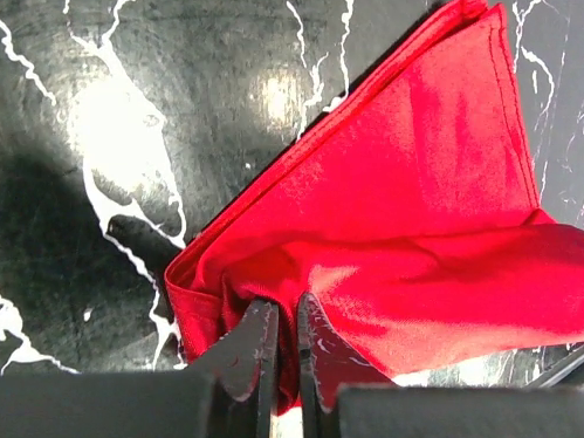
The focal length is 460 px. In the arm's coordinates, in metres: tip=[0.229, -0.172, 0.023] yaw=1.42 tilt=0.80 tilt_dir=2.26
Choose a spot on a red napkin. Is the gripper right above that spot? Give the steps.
Red napkin: pixel (402, 213)
Spot straight below the gripper: (266, 284)
Offset right in the picture: about 0.060 m
Offset up in the picture: about 0.019 m
Picture right, in the arm's axes = (cos(yaw), sin(yaw)) = (cos(1.42), sin(1.42)) = (0.150, 0.989)
Picture up, in the arm's axes = (-sin(yaw), cos(yaw)) = (-0.989, 0.150)
Move = offset right * picture right + offset up * picture up = 0.060 * (0.150, 0.989) + 0.019 * (-0.989, 0.150) = (-0.010, 0.062) m
New position = tip + move = (0.229, -0.172) + (-0.010, 0.062) = (0.219, -0.110) m
Distance to move = sqrt((-0.010)^2 + 0.062^2) = 0.063 m
Lined up (within 0.02 m)? 0.063 >= 0.02, so no
